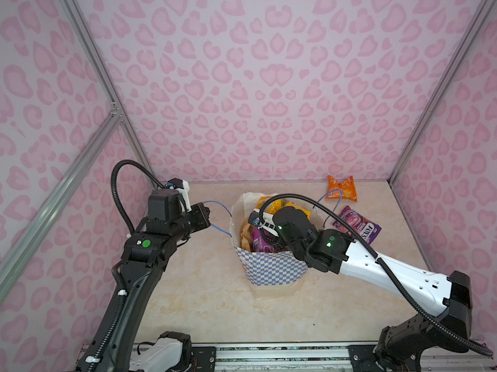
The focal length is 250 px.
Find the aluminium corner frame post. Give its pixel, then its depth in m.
(70, 0), 0.686 m
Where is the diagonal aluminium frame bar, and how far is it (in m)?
(34, 233), 0.577 m
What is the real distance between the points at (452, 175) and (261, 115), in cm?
74.7
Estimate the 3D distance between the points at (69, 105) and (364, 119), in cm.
103.2
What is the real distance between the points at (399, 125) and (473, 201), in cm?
40.9
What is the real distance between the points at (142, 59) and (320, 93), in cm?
63.7
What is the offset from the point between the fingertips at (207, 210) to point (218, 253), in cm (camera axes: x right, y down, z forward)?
-0.9, 18.0, 25.0
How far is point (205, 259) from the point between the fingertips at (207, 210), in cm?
31.2
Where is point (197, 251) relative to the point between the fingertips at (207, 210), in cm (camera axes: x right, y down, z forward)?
-9.3, 17.3, 25.5
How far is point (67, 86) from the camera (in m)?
0.72
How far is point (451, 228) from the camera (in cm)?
91.1
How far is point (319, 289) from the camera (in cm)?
89.4
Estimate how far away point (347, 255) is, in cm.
48.9
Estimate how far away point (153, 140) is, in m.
1.07
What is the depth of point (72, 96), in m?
0.74
